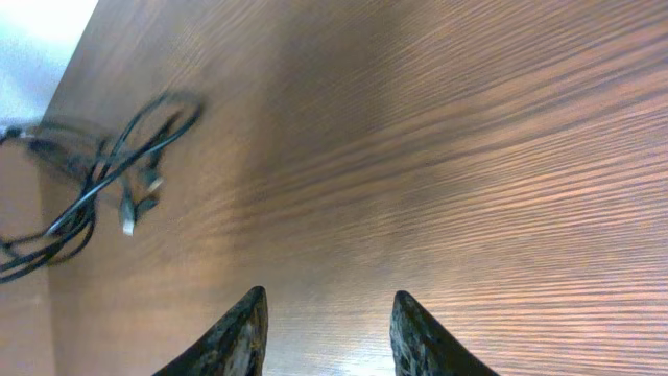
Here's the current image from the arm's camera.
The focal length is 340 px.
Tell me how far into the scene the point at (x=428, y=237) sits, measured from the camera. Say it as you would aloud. Eighteen centimetres.
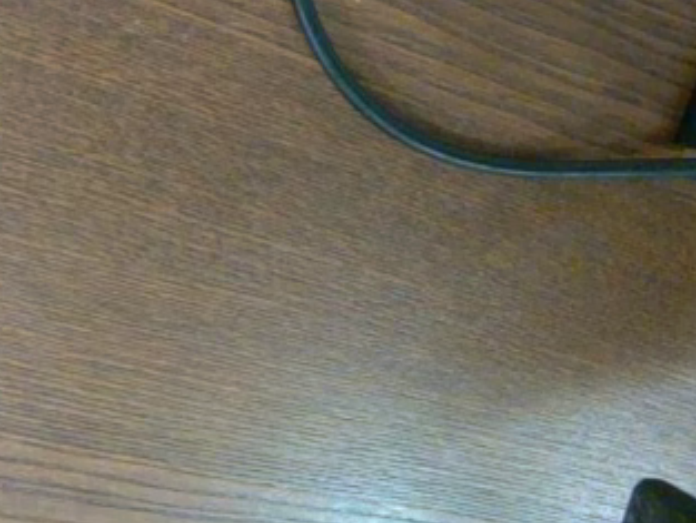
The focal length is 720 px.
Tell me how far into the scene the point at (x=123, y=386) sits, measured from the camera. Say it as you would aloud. Twenty-two centimetres.
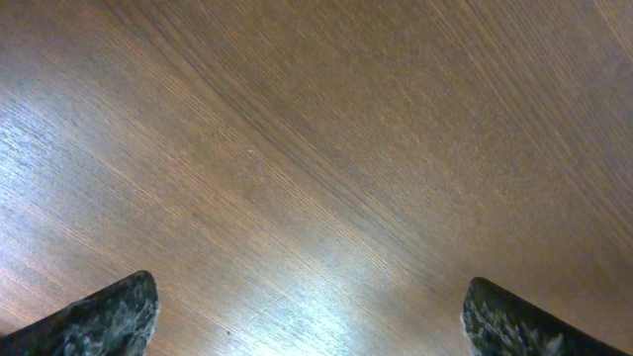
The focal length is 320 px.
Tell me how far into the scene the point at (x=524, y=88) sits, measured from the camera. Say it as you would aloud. Twenty-eight centimetres.
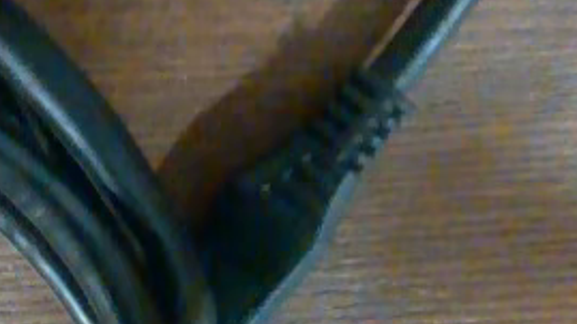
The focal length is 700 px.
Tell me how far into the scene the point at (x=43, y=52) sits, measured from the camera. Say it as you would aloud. Seven centimetres.
